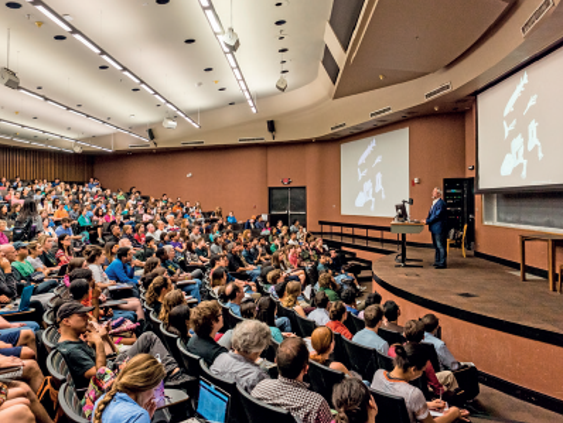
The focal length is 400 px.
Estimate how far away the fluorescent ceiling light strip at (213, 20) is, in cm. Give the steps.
Endpoints: (207, 9), (219, 34)
Physical size ≈ 39.1 cm
Size in the image = √((219 - 207)² + (34 - 9)²) = 28 px
Distance = focal length · physical size / size in the image = 400 · 39.1 / 28 = 558.6 cm
